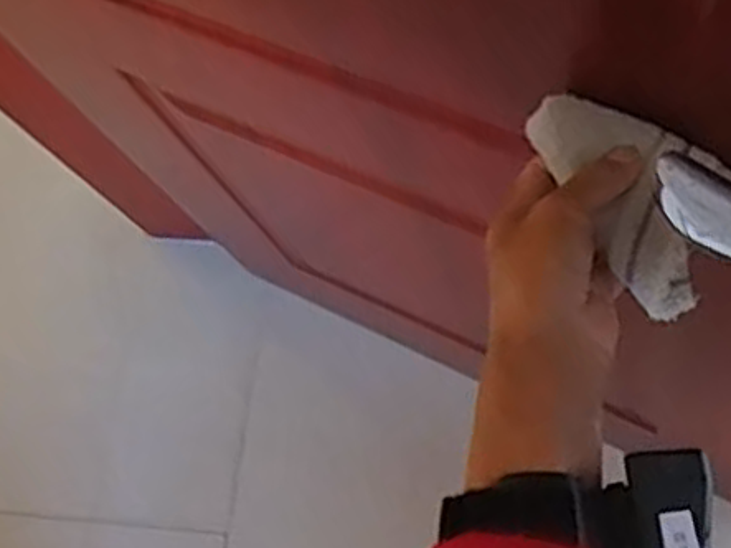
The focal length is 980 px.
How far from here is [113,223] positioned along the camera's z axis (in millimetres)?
1659

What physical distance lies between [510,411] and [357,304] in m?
0.909

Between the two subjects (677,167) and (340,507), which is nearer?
(677,167)

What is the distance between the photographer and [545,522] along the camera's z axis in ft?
1.156

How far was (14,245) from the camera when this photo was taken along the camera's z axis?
171.2cm

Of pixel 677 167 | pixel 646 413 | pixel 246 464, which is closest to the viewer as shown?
pixel 677 167

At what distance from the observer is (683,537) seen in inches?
14.13

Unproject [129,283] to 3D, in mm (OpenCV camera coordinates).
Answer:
(-384, 15, 1621)

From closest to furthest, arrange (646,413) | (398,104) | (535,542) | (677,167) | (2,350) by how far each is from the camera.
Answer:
(535,542)
(677,167)
(398,104)
(646,413)
(2,350)

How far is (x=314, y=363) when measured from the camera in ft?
5.191

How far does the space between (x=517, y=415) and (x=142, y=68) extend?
55.0 cm

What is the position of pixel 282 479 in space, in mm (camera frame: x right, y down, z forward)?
(-124, 311, 1493)

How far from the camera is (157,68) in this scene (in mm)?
801

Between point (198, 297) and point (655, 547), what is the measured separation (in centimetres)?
130.1

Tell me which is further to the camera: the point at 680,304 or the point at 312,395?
the point at 312,395

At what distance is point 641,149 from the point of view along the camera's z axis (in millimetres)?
459

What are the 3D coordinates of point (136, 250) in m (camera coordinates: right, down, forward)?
(-0.376, -0.039, 1.634)

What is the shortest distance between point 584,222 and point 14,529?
1.343 meters

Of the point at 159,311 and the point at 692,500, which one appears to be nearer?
the point at 692,500

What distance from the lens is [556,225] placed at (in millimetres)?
418

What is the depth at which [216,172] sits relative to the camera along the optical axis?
3.555 ft

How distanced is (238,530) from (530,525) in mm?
1149

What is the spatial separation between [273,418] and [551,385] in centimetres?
114.8
